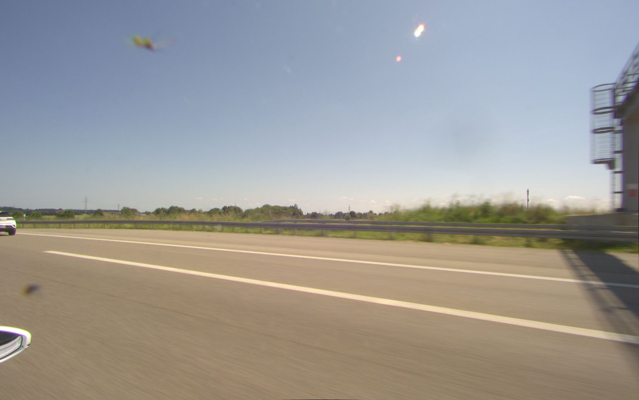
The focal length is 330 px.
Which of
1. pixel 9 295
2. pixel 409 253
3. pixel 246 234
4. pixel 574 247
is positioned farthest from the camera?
pixel 246 234

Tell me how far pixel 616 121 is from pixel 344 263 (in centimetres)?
1374

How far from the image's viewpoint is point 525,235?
43.7 feet

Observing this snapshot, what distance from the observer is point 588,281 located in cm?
698

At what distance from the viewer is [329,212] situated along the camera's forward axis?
26000 millimetres

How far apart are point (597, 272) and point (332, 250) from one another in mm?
7672

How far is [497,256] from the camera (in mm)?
10818

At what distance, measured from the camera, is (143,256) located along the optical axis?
34.8 feet

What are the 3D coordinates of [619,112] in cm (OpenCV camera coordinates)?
(1269, -380, 1384)

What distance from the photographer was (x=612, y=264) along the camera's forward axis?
9.20 m

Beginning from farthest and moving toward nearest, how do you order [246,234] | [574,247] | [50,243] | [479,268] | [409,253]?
[246,234], [50,243], [574,247], [409,253], [479,268]

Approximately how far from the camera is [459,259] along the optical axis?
1011 centimetres

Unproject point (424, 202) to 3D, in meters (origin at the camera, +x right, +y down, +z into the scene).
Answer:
(6.51, -0.24, 20.38)

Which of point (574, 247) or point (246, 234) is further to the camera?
point (246, 234)

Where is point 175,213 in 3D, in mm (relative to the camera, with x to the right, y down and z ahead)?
(-15928, 760, 35927)

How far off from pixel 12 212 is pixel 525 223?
29438 millimetres

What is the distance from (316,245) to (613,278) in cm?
944

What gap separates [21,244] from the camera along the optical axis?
1459 cm

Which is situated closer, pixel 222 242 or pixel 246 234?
pixel 222 242

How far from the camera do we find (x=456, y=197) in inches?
745

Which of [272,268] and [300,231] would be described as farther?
[300,231]

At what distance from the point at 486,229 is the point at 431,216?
10.1ft

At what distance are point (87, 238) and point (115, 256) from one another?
8.67 meters
